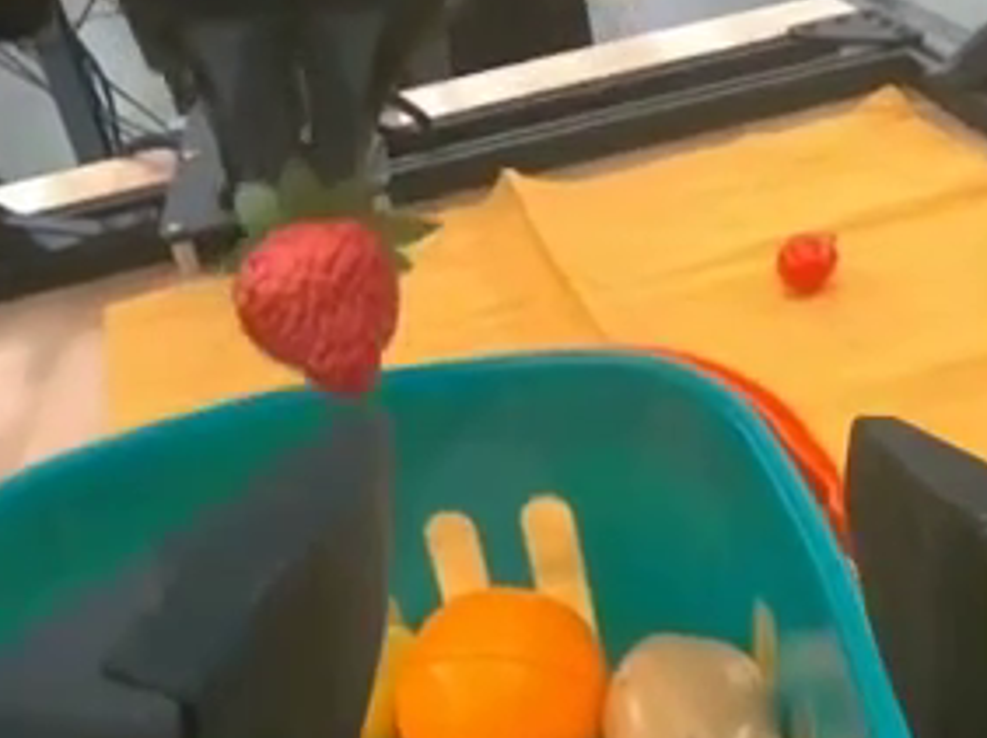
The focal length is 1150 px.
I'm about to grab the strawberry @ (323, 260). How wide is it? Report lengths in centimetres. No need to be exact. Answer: Approximately 3 centimetres.
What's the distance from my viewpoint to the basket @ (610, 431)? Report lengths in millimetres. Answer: Its depth is about 294 millimetres.
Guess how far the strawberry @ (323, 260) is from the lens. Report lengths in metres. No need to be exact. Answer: Maybe 0.22 metres.
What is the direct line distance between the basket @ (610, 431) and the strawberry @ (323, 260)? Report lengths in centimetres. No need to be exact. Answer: roughly 11 centimetres
